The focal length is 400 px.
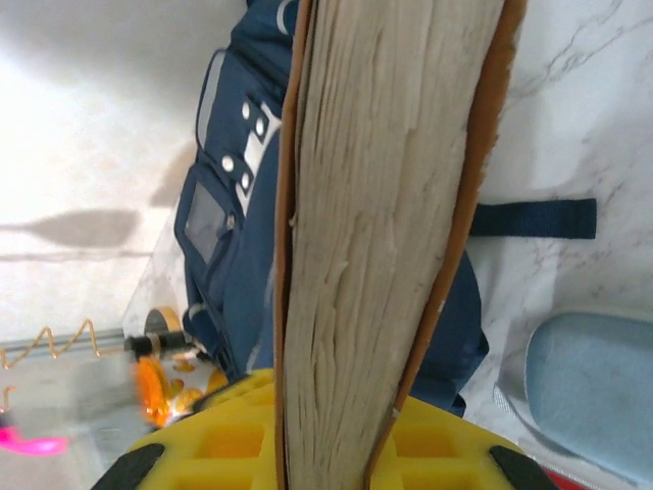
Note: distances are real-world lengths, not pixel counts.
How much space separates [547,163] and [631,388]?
13.6 cm

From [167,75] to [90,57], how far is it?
0.289 feet

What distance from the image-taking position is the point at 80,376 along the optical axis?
0.17m

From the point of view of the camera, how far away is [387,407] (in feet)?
0.20

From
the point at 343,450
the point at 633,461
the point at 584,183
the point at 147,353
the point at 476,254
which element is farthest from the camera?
the point at 147,353

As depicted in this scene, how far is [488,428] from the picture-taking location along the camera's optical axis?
0.925 ft

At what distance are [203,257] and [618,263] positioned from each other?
0.41 metres

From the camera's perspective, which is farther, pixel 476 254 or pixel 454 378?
pixel 476 254

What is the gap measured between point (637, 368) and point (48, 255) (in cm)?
79.5

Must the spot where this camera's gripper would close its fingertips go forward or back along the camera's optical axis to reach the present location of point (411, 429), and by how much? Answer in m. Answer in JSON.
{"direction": "back", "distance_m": 0.022}

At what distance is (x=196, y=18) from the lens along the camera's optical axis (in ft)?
1.54

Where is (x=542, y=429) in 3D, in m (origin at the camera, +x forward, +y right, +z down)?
(0.224, 0.122, 0.102)

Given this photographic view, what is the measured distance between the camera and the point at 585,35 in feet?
0.78

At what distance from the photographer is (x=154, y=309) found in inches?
29.01

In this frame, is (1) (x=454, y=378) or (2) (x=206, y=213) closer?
(1) (x=454, y=378)

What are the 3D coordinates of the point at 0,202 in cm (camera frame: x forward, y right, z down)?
(55.1, -45.2, -6.3)

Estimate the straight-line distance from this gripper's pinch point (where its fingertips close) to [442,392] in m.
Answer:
0.15

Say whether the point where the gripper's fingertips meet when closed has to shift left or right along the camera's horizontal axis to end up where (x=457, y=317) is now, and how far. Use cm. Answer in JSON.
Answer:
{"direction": "right", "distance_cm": 7.7}

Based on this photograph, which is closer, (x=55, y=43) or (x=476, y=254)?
(x=476, y=254)

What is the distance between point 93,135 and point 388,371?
59.6cm

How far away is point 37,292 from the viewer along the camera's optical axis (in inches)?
29.38

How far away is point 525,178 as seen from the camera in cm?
26.3

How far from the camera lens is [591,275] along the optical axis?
0.23 meters

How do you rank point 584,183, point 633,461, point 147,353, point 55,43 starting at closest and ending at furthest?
1. point 633,461
2. point 584,183
3. point 55,43
4. point 147,353

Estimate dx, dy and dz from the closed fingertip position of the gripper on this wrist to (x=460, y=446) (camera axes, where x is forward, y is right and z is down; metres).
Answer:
(-0.029, 0.021, -0.004)

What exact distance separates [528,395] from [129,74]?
1.739 feet

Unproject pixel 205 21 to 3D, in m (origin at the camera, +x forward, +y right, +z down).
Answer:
(0.475, -0.144, -0.270)
